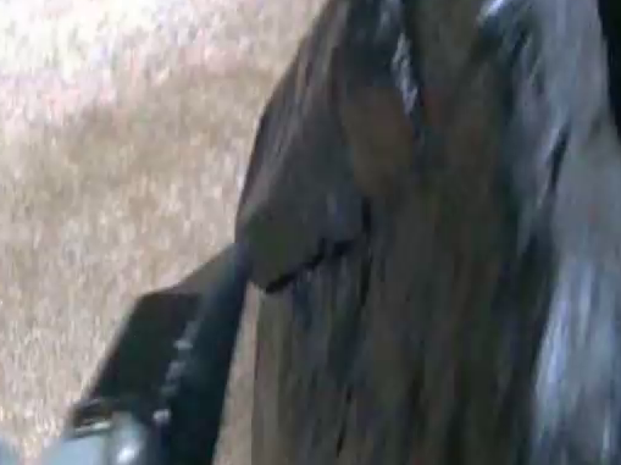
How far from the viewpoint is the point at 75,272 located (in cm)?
32.4

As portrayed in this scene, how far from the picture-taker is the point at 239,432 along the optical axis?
0.33 metres

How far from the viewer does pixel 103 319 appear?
0.32 m

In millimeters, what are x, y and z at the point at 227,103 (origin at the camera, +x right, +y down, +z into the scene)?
(-53, -63, 401)

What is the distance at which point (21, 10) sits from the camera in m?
0.36

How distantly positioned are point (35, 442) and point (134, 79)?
0.17 meters

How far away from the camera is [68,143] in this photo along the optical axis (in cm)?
34.7

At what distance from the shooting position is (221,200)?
1.228 ft

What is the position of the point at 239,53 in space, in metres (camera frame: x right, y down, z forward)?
(-0.047, -0.091, 0.420)

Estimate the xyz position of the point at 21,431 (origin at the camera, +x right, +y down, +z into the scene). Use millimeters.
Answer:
(-137, 71, 289)

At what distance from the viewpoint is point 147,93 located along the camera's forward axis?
1.243 ft

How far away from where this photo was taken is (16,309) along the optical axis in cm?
30.6

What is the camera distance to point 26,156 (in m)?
0.33
